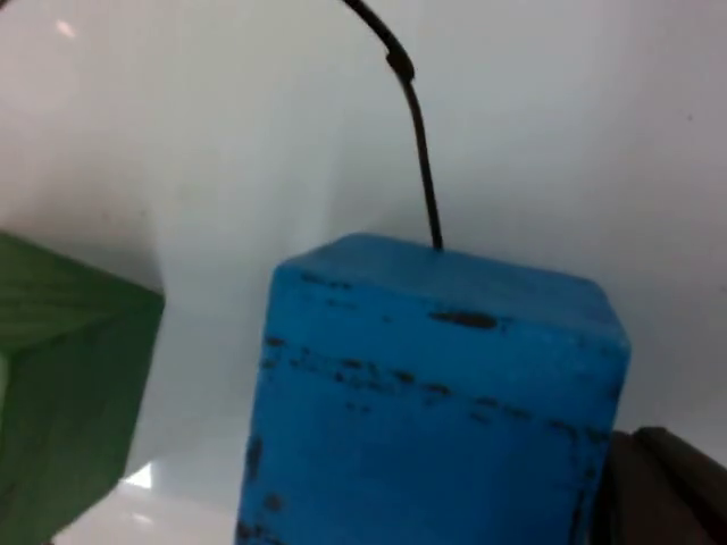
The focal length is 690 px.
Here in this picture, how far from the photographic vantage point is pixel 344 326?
0.100 metres

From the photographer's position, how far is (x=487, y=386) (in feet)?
0.313

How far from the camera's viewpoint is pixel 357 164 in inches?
5.73

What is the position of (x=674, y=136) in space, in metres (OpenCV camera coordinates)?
(0.058, -0.029, 0.130)

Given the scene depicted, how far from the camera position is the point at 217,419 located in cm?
16.1

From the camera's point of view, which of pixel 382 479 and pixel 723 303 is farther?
pixel 723 303

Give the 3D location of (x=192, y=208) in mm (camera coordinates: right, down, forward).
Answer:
(-38, -19, 156)

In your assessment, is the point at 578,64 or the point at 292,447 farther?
the point at 578,64

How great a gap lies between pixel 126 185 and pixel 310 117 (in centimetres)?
4.6

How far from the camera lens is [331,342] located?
0.101 m

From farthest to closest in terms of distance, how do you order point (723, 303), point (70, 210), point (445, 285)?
point (70, 210)
point (723, 303)
point (445, 285)

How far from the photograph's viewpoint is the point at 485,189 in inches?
5.51

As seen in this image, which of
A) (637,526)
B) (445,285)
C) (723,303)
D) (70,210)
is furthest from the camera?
(70,210)

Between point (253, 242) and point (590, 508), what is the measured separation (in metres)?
0.090

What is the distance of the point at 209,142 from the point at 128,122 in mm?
20

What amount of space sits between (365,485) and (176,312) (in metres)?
0.077

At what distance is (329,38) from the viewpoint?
14.3 centimetres

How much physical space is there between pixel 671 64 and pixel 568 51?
1.9 centimetres

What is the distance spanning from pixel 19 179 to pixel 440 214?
101 mm

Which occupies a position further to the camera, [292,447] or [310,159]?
[310,159]

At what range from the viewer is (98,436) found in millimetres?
149

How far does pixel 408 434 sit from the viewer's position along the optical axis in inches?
3.91

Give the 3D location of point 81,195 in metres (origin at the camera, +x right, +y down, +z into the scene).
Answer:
(-0.065, -0.022, 0.162)
